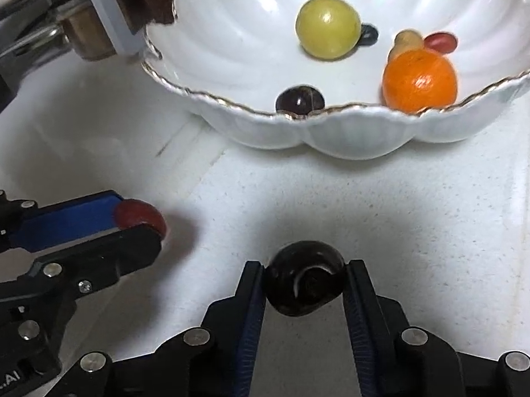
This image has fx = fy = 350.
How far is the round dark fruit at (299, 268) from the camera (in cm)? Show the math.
Physical size ≈ 2.4 cm
Edge pixels: (286, 246), (321, 306)
Size in pixels = sqrt((321 - 286)^2 + (306 - 246)^2) = 69 px
Depth = focal length * physical size / size in pixels = 350 * 2.4 / 69 = 12.2 cm
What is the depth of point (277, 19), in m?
0.306
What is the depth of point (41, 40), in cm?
40.3
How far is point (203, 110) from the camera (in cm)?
15.9
